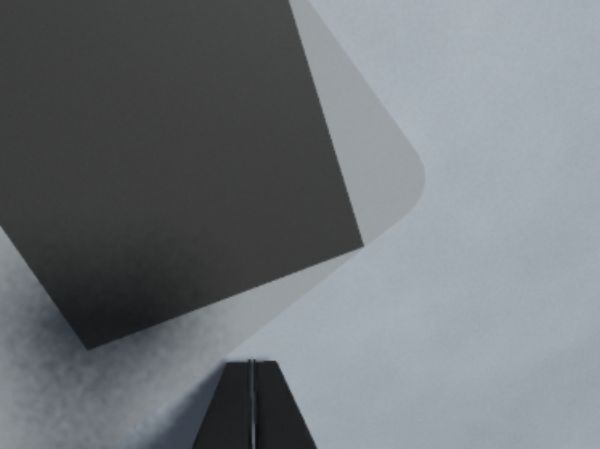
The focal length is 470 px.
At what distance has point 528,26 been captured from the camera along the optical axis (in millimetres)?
114

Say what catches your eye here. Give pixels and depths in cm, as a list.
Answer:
- tile (141, 121): 10.2 cm

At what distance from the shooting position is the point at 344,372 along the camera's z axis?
14.0cm

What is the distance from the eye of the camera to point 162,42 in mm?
98

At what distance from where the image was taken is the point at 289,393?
11.4cm

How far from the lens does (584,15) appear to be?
0.12 m

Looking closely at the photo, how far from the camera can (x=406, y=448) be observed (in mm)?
155

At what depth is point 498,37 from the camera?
0.374ft
